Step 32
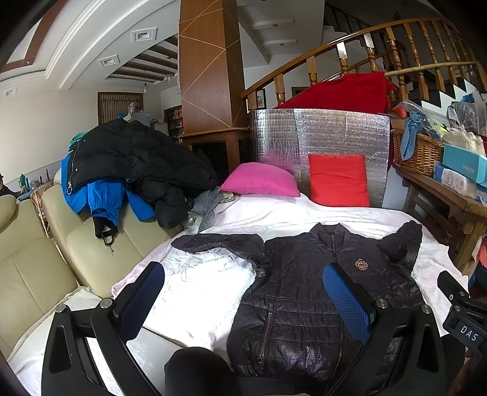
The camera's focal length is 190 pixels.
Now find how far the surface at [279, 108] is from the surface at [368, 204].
I get 87.1 cm.

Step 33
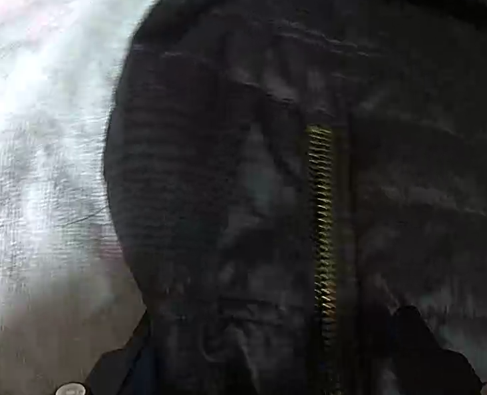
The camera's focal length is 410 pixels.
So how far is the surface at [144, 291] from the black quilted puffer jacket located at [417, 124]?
Around 12.6 cm.

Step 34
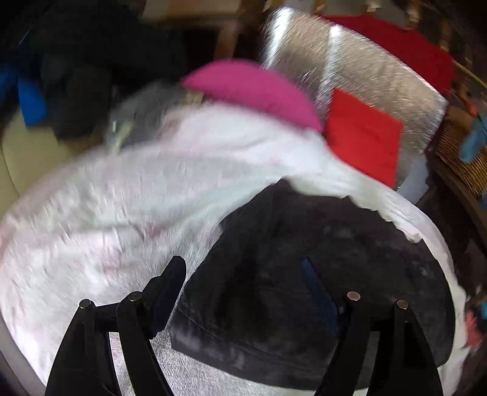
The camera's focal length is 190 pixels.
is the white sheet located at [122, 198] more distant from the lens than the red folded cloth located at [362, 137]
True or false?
False.

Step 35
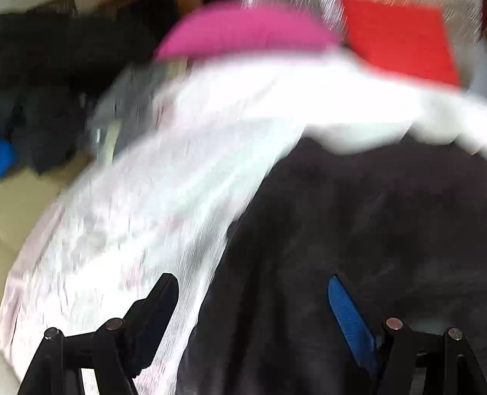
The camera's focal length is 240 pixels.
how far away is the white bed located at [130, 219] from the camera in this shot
That's 28.5 cm.

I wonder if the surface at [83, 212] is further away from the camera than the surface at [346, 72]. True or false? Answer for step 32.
False.

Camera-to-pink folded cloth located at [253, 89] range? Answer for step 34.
The pink folded cloth located at [253, 89] sits about 40.6 cm away.

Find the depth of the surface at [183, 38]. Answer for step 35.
Looks like 42.7 cm.

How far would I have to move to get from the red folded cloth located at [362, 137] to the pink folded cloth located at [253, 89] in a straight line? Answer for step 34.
About 52.9 cm.

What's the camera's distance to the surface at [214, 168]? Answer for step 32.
The camera is 122.7 cm from the surface at [214, 168].

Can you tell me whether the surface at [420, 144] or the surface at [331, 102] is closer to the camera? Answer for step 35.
The surface at [420, 144], it seems.

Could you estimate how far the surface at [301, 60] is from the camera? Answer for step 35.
42.8 cm.

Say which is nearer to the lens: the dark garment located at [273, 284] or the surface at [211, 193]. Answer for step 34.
Should be the dark garment located at [273, 284].

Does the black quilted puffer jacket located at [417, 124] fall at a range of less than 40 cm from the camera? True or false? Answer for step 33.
True.

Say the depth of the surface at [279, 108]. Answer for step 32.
It's roughly 114.8 cm from the lens.

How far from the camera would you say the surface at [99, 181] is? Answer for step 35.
The camera is 38.9 cm from the surface at [99, 181].

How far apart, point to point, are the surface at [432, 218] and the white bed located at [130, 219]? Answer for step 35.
That's roughly 32.7 cm.

